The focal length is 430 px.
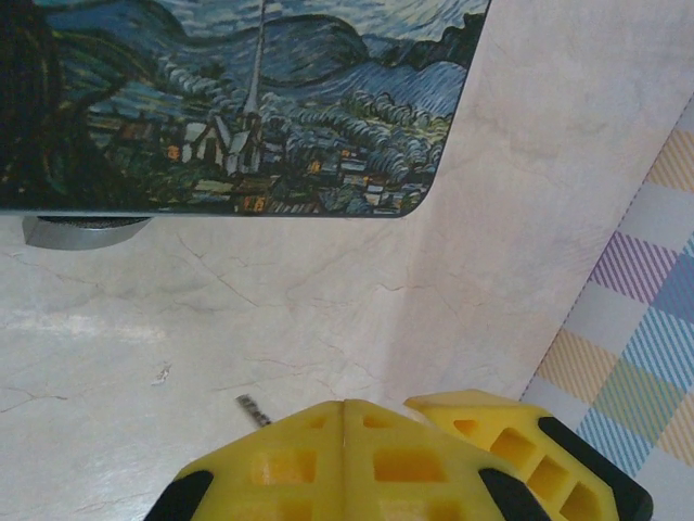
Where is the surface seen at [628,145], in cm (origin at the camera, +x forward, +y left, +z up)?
(50.0, -34.1, 13.7)

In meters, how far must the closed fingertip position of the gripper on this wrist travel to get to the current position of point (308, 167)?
0.06

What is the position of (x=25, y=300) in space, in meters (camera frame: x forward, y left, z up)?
(0.143, 0.107, -0.013)

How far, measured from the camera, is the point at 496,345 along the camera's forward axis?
47.4cm

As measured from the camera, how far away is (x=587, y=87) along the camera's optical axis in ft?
1.18

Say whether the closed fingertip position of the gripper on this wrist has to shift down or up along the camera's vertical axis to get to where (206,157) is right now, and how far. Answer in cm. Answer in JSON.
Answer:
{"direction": "up", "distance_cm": 5.6}

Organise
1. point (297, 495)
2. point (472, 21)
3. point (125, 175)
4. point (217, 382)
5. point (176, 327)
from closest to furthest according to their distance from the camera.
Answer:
1. point (297, 495)
2. point (125, 175)
3. point (472, 21)
4. point (176, 327)
5. point (217, 382)

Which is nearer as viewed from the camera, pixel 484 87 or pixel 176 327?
pixel 176 327

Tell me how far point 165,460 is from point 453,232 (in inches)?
9.16

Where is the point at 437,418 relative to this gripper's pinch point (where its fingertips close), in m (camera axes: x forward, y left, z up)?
(0.033, -0.028, -0.011)

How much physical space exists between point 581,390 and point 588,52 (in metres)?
0.52

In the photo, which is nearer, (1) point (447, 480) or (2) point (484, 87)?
(1) point (447, 480)

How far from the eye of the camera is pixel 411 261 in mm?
290

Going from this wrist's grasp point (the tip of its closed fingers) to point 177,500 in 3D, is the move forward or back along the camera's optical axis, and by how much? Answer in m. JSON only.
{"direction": "back", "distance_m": 0.037}

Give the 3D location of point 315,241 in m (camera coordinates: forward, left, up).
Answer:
(0.222, 0.013, 0.011)

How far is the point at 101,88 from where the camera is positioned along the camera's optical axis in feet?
0.23

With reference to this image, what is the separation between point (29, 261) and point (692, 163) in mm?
816

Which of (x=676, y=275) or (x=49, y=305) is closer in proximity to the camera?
(x=49, y=305)

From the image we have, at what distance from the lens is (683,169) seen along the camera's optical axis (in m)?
0.64

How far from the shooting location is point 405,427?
7.6cm

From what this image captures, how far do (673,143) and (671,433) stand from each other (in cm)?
43.0

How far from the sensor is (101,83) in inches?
2.74

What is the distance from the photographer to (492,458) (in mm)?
65

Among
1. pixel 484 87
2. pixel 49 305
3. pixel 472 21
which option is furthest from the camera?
pixel 484 87

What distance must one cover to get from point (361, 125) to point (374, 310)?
0.620 ft

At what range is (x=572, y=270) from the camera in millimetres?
549

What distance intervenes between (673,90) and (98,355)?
0.68m
